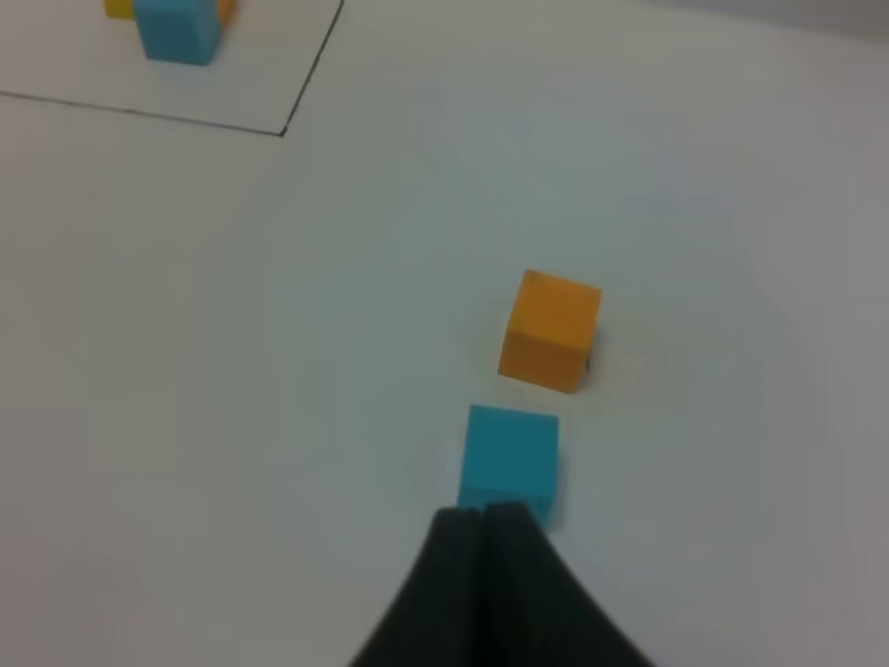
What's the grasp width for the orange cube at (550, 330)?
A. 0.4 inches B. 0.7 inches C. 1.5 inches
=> C
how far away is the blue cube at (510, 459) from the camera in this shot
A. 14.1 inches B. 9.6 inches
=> A
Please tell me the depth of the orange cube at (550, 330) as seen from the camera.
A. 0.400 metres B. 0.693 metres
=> A
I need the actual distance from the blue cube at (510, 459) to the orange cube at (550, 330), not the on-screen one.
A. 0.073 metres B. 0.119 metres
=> A
